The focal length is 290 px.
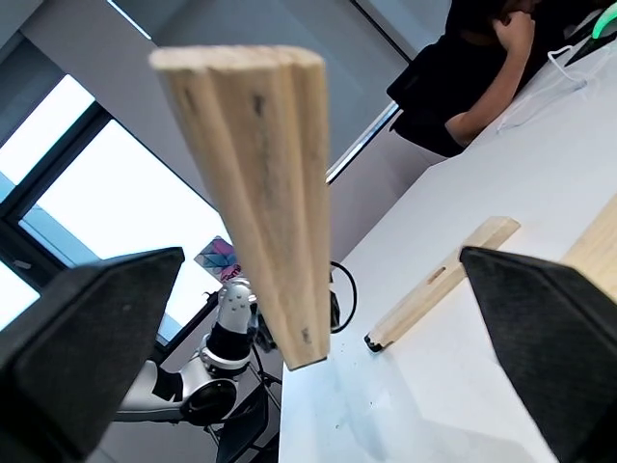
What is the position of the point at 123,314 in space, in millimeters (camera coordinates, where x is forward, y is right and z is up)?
(64, -41, -15)

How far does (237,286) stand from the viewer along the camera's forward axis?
37.1 centimetres

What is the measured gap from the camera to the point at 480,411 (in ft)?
0.73

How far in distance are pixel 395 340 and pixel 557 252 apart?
19.9 centimetres

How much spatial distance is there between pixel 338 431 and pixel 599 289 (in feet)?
1.13

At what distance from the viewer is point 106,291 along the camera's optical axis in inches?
2.34

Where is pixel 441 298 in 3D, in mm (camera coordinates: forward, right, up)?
(369, 162, -67)

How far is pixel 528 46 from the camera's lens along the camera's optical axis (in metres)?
0.74

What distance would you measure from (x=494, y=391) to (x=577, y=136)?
15.38 inches

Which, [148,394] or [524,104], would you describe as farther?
[524,104]

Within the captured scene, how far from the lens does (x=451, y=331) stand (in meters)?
0.31

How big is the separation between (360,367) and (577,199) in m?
0.32

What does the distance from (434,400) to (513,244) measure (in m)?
0.20

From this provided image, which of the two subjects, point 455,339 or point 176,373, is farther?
point 176,373

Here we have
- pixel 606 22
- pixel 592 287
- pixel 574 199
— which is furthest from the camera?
pixel 606 22

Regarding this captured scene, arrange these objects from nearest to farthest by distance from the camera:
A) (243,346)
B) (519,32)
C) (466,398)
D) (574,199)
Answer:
(466,398) < (574,199) < (243,346) < (519,32)

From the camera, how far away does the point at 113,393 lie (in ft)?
0.20

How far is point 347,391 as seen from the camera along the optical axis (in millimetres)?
379

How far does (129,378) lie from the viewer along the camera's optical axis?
2.63 inches

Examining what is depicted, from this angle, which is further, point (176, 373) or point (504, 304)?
point (176, 373)

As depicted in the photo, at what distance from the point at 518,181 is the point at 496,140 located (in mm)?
282

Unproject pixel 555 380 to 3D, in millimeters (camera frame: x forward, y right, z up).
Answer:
(57, 48, -27)

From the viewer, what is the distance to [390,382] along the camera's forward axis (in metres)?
0.33
